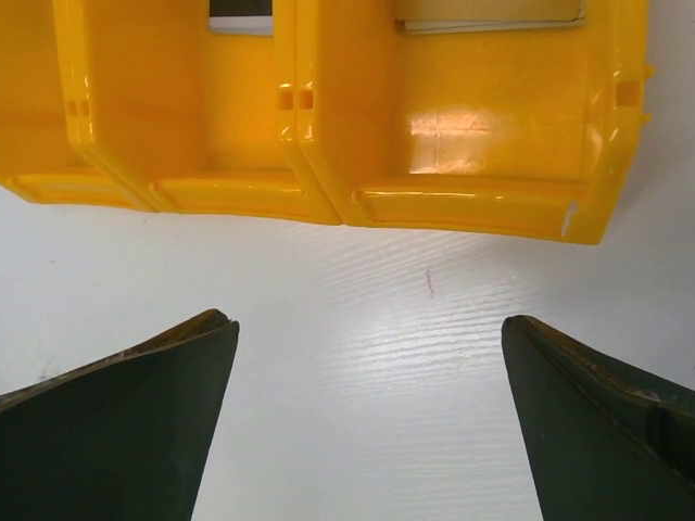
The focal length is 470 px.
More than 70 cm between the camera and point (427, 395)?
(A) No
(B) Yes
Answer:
A
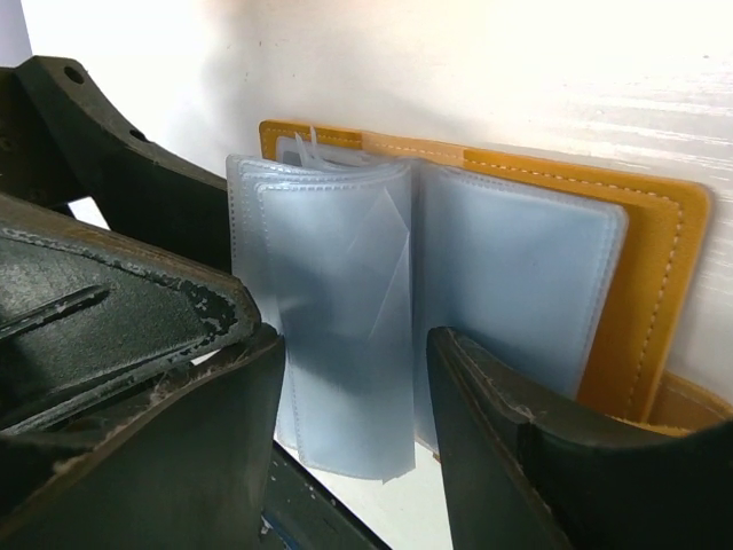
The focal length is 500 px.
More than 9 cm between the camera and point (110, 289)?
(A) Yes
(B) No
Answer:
A
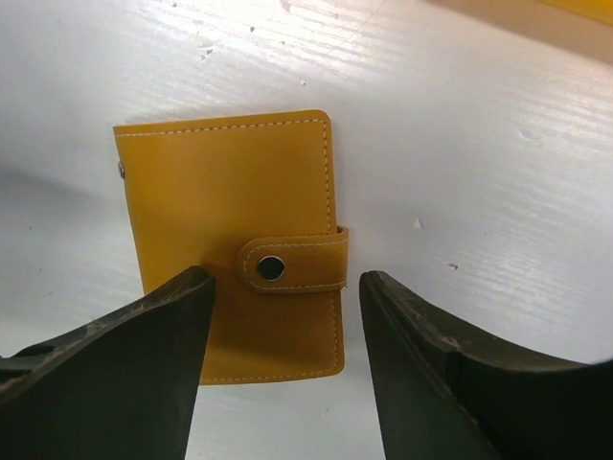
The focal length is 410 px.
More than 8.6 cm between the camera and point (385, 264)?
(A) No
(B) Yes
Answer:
B
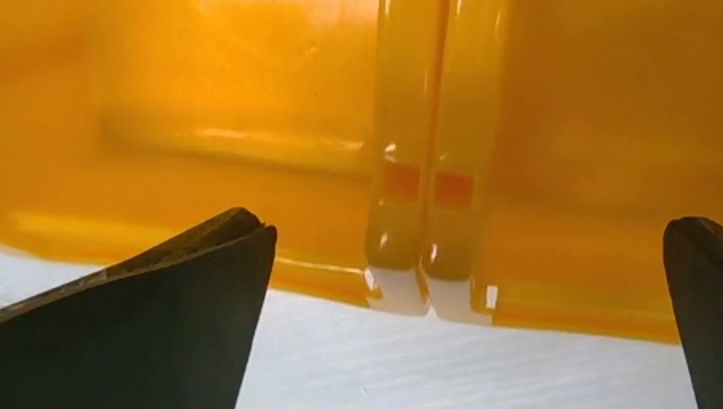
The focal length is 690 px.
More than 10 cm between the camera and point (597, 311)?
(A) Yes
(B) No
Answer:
A
